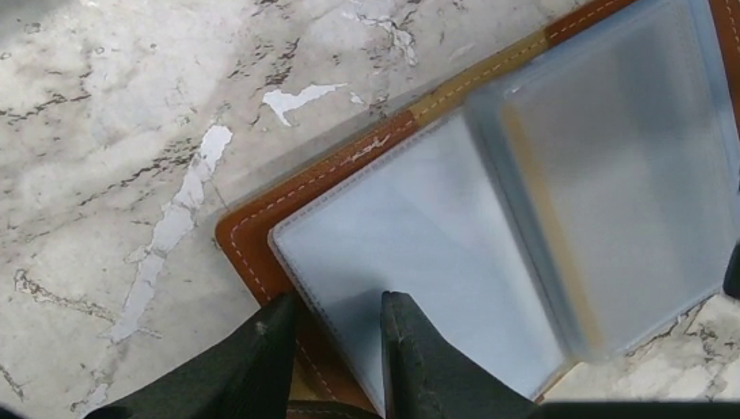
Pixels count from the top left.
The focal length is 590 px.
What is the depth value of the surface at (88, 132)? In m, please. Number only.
0.138
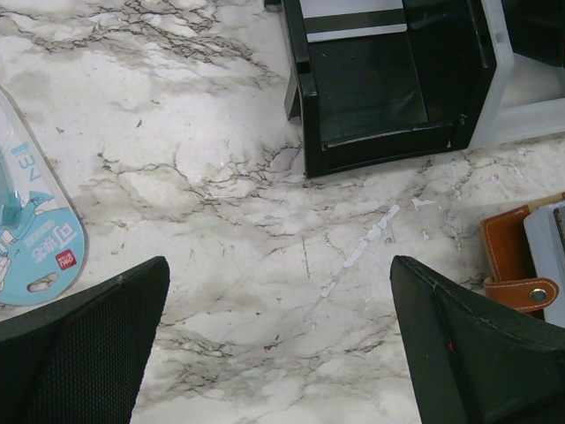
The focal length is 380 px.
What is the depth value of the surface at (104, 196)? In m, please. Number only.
0.279
